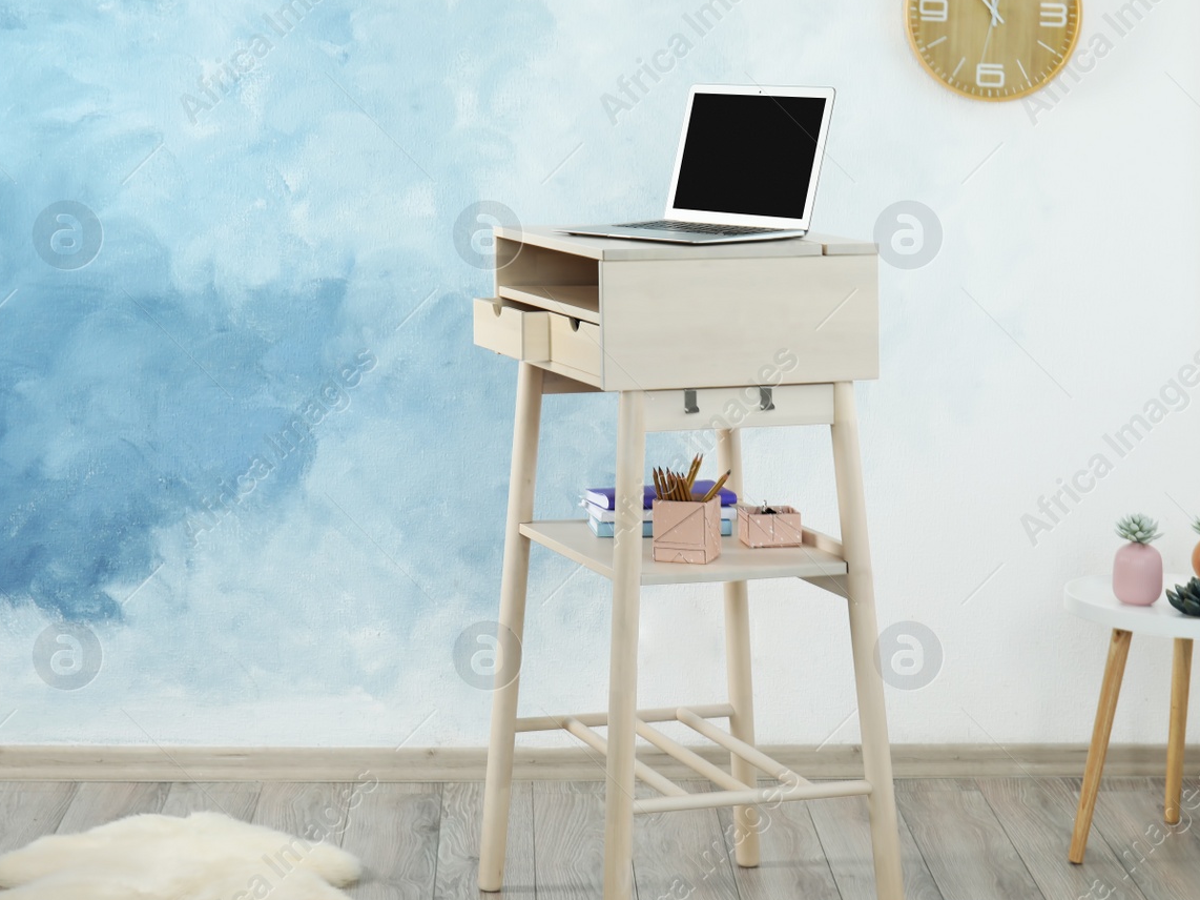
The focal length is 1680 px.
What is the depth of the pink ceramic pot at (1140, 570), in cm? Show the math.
Opposite edges: (1138, 542), (1138, 606)
Real size: about 10.6 cm
Size in the image = 606 - 542 = 64 px
Depth = focal length * real size / size in the image = 1680 * 10.6 / 64 = 278.2 cm
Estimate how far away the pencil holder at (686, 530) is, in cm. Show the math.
Opposite edges: (654, 530), (720, 530)
Real size: about 9.3 cm
Size in the image = 720 - 654 = 66 px
Depth = focal length * real size / size in the image = 1680 * 9.3 / 66 = 236.7 cm
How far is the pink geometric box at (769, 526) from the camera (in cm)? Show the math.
Opposite edges: (737, 527), (802, 527)
Real size: about 9.6 cm
Size in the image = 802 - 737 = 65 px
Depth = focal length * real size / size in the image = 1680 * 9.6 / 65 = 248.1 cm
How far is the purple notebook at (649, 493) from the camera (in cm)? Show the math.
Opposite edges: (582, 498), (735, 492)
Real size: about 23.5 cm
Size in the image = sqrt((735 - 582)^2 + (498 - 492)^2) = 153 px
Depth = focal length * real size / size in the image = 1680 * 23.5 / 153 = 258.0 cm
